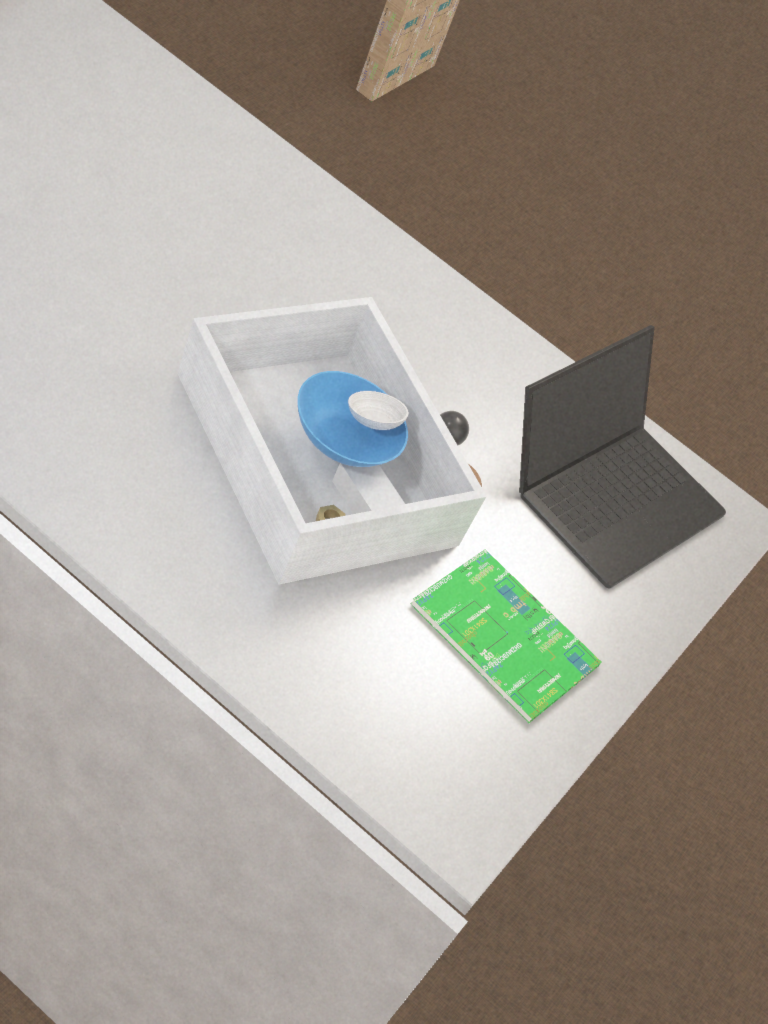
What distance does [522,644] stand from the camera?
2.268 metres

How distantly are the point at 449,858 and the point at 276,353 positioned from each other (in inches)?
33.18

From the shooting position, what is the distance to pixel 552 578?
2380 mm

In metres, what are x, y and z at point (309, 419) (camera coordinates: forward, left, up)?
(2.342, 0.109, 0.136)

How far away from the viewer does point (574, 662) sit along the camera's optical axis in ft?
7.468

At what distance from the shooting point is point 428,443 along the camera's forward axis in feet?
7.759

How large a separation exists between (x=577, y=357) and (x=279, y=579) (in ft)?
6.267

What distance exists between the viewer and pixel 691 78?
4927 millimetres

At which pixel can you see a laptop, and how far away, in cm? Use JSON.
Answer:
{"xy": [607, 464], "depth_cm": 254.8}

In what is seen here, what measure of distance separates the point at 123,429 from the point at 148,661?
57.8cm

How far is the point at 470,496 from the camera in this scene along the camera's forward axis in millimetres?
2267

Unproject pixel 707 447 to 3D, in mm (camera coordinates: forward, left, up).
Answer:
(3894, -791, 158)

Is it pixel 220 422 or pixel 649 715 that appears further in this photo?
pixel 649 715

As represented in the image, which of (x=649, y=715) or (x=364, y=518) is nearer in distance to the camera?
(x=364, y=518)

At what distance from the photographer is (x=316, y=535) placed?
7.073 ft

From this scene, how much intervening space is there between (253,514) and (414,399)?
313 mm

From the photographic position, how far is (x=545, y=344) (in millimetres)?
2704

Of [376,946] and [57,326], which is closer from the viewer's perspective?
[376,946]
